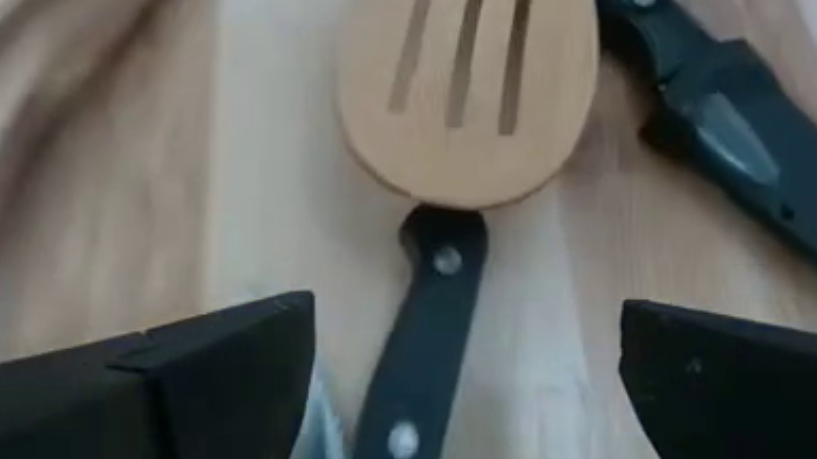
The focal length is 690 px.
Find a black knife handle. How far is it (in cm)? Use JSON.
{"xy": [415, 392], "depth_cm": 13.8}
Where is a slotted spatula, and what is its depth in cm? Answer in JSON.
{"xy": [469, 56], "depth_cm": 15.6}
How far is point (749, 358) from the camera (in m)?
0.08
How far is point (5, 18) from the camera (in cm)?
18.0
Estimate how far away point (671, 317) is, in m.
0.09
